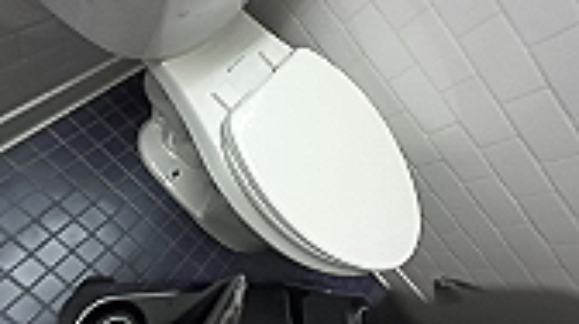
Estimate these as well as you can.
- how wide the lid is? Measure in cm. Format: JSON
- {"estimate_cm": 39.4}
